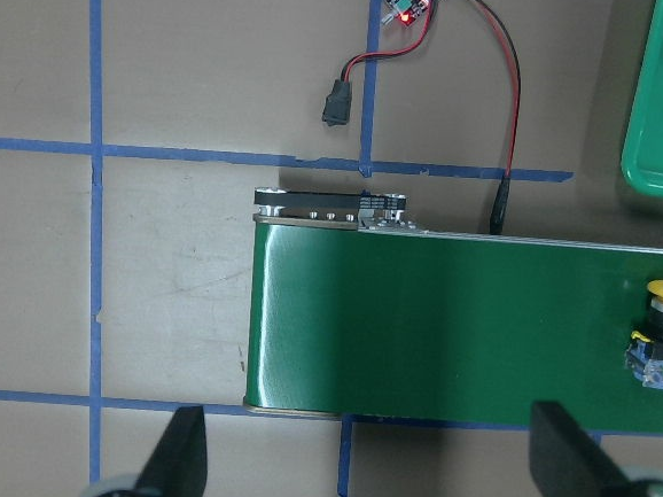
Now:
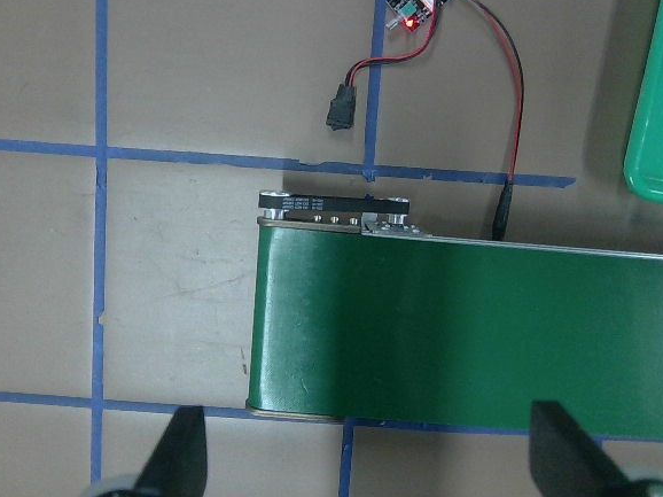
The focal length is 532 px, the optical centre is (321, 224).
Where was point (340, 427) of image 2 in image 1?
[338, 424]
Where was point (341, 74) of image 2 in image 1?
[336, 69]
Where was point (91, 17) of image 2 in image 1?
[85, 14]
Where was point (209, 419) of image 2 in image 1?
[208, 417]
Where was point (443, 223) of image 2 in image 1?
[440, 218]
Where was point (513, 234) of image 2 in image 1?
[511, 229]
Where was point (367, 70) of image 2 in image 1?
[363, 65]
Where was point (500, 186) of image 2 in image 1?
[497, 181]
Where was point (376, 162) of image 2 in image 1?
[373, 158]
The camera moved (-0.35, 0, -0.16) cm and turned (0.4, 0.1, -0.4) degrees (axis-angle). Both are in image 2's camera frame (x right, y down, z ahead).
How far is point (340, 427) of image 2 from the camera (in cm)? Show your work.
Match in image 1: (338, 424)
Lens distortion: small
With the camera's turn undone = (338, 424) rotated by (-0.4, -0.1, 0.4) degrees = (336, 428)
Disparity in x = 336 − 340 = -4 px, too small to triangulate
Estimated depth ≈ 50.5 cm
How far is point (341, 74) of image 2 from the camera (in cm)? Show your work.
Match in image 1: (336, 69)
Lens distortion: small
With the camera's turn undone = (336, 69) rotated by (-0.4, -0.1, 0.4) degrees = (336, 73)
Disparity in x = 336 − 341 = -5 px, too small to triangulate
Estimated depth ≈ 46.1 cm
